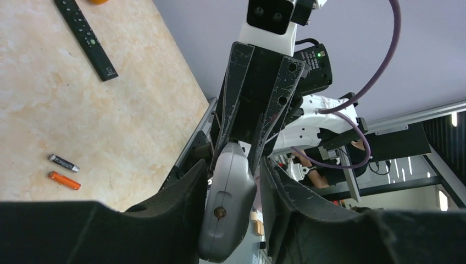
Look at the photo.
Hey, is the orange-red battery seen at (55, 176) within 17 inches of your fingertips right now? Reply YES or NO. YES.
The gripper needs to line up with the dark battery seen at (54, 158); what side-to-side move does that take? Left 10.2 inches.
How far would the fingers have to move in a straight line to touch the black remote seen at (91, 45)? 16.8 inches.
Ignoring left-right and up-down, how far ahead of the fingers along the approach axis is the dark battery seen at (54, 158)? 4.1 inches.
